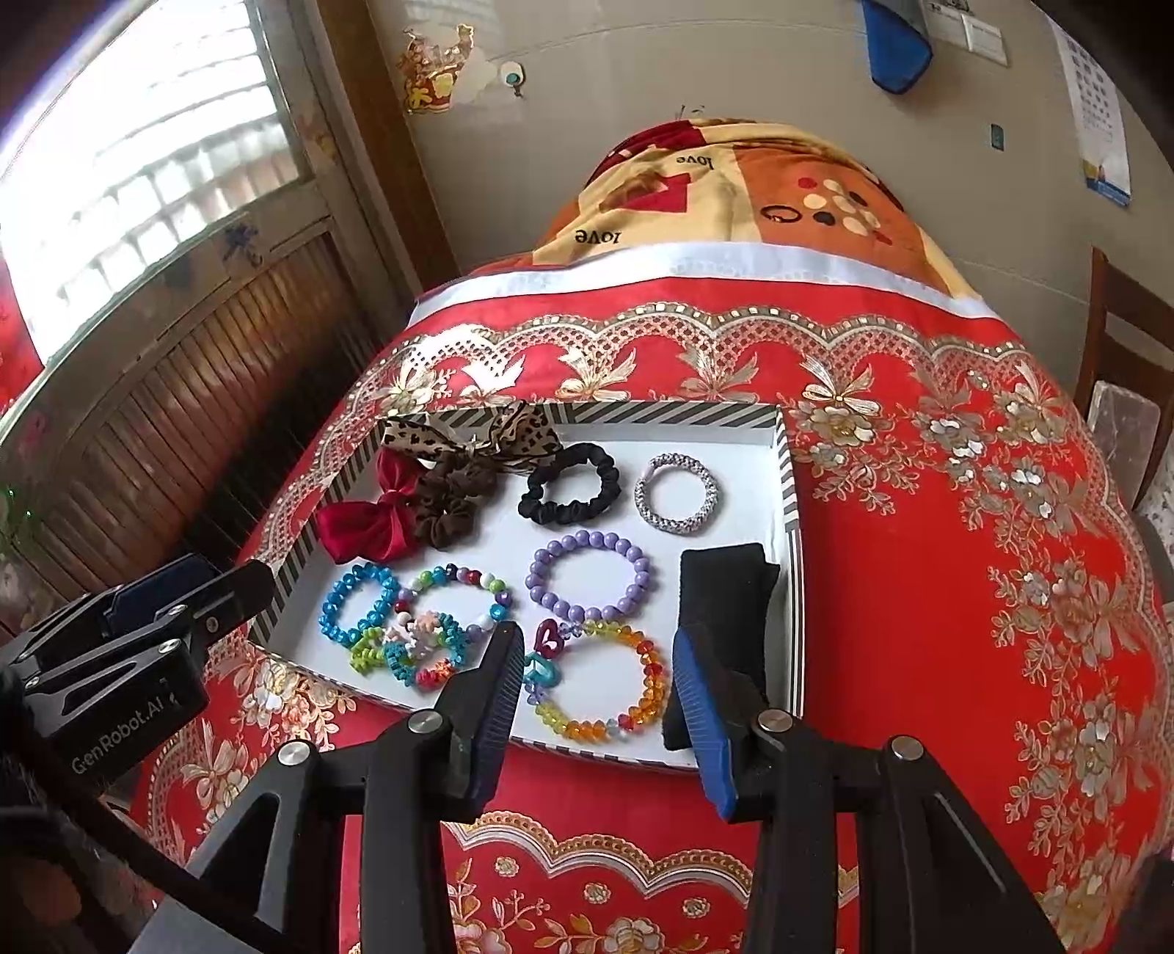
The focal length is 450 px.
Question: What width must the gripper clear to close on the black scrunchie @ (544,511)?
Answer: roughly 2.6 inches

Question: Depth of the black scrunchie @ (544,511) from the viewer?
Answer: roughly 11.3 inches

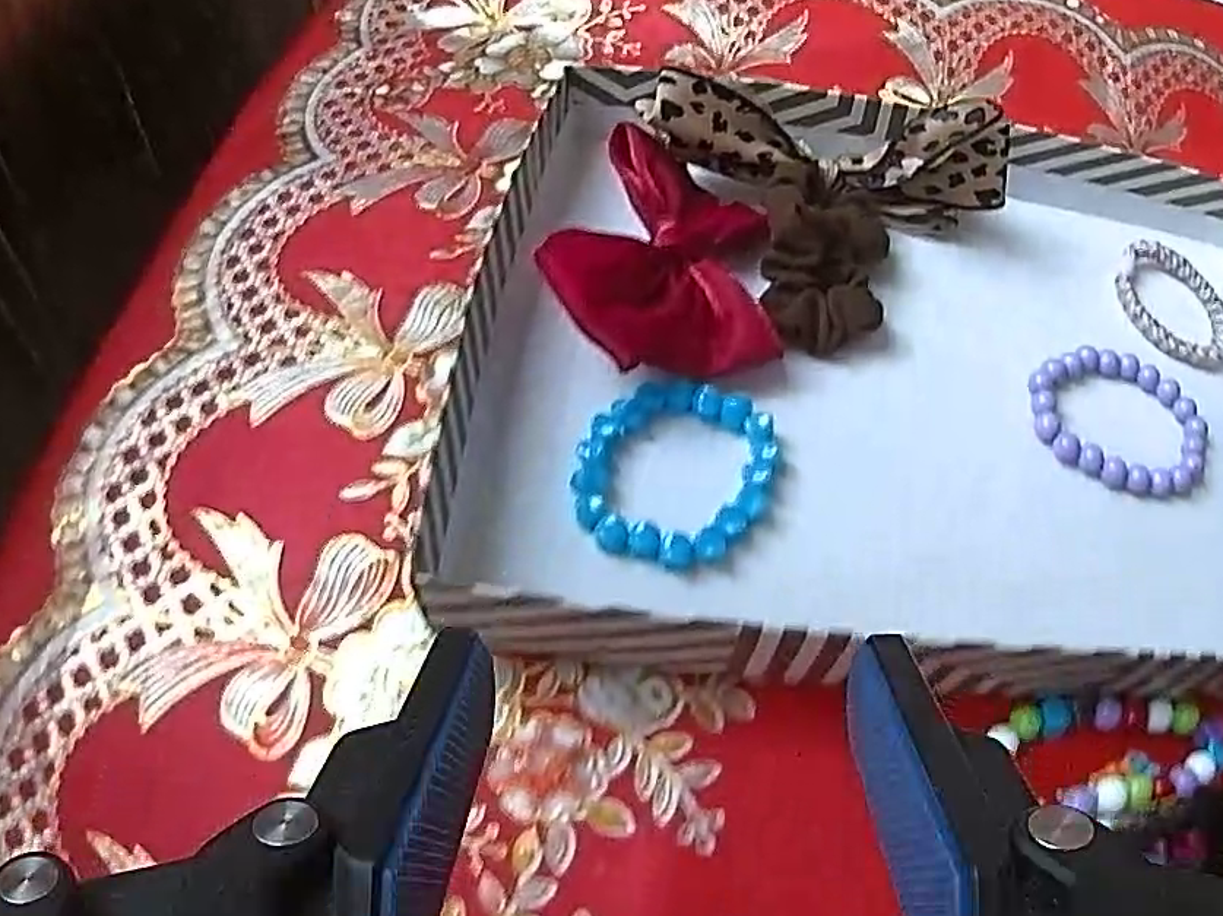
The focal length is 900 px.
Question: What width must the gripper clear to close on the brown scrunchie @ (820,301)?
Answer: roughly 1.5 inches

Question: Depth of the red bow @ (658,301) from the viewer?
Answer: roughly 10.8 inches

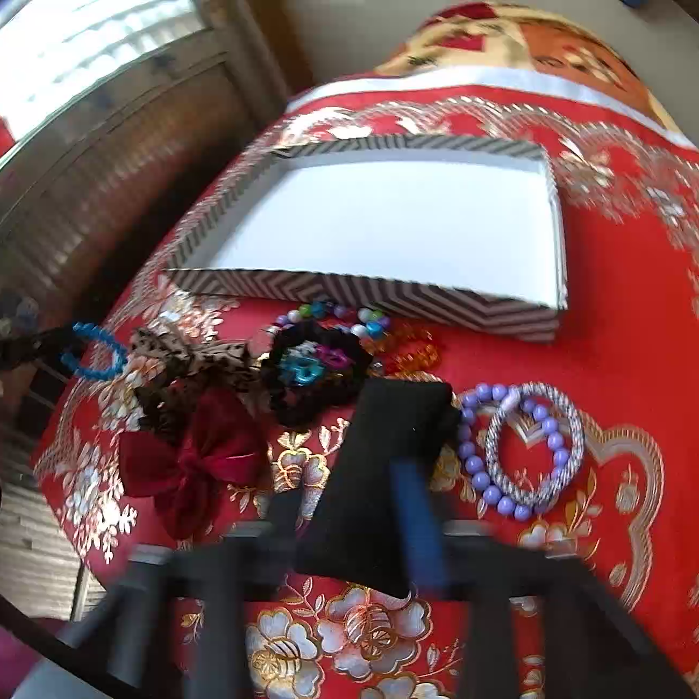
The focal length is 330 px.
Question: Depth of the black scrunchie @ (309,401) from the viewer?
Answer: roughly 7.6 inches

